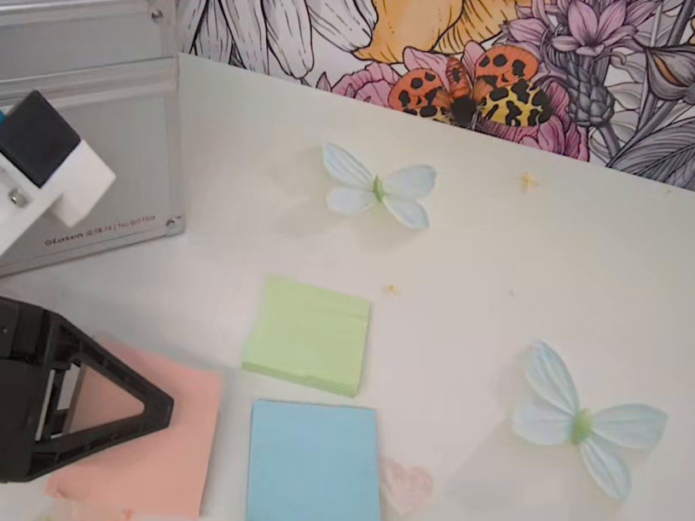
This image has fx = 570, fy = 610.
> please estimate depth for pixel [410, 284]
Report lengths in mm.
Approximately 451 mm.
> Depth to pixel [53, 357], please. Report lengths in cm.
Approximately 22 cm.
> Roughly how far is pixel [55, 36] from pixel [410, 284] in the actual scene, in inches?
Approximately 11 in.
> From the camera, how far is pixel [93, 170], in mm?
Approximately 257 mm.
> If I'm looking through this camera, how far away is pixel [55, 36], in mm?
Approximately 306 mm.
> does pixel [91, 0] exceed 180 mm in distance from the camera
Yes.
